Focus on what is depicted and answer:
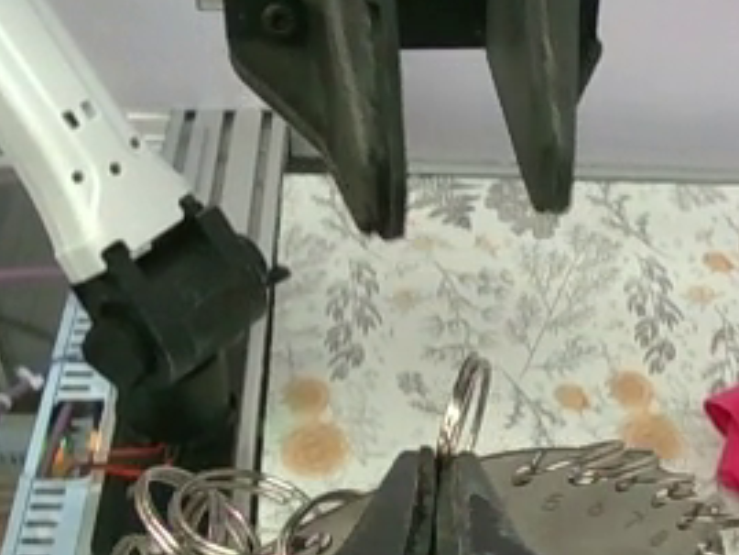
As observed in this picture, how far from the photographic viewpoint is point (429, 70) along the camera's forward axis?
2.725 ft

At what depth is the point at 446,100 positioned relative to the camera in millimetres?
846

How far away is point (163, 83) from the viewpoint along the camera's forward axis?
2.774ft

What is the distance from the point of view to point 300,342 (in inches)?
27.10

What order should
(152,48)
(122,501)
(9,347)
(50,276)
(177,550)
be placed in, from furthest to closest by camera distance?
(152,48) > (50,276) > (9,347) > (122,501) > (177,550)

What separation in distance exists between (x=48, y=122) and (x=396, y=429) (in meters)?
0.27

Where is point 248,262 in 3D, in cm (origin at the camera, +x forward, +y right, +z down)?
(55.4, -6.0, -0.7)

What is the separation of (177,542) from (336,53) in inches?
18.00

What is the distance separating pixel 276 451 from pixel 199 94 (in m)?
0.34

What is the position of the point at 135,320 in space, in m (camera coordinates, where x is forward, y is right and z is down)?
(0.523, -0.111, 0.021)

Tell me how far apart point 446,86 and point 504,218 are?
0.420ft

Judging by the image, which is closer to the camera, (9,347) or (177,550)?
(177,550)

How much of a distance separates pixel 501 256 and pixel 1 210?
354mm

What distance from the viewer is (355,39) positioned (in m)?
0.16

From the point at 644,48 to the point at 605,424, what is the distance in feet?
1.05

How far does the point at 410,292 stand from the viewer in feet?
2.36

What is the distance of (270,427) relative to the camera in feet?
2.10

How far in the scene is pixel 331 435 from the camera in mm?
636

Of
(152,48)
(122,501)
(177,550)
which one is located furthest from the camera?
(152,48)

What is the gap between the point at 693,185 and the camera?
806mm

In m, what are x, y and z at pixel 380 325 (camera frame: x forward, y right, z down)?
(0.699, 0.008, 0.032)

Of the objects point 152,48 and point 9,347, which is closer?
point 9,347
